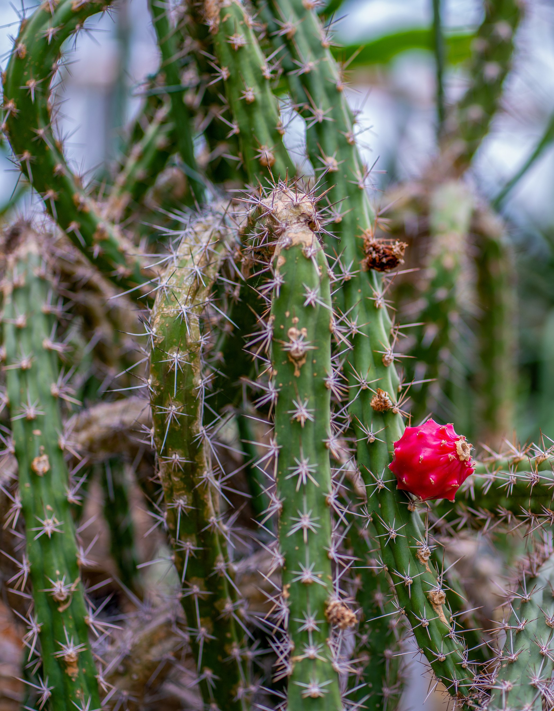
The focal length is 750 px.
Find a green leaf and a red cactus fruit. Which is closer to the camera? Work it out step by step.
Green leaf: pixel (405, 44), depth ~ 69.3 cm
Red cactus fruit: pixel (431, 460), depth ~ 34.3 cm
Compare the depths: 34.3 < 69.3
Closer: red cactus fruit
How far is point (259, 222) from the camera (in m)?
0.367
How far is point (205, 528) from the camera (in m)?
0.382
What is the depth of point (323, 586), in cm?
33.7
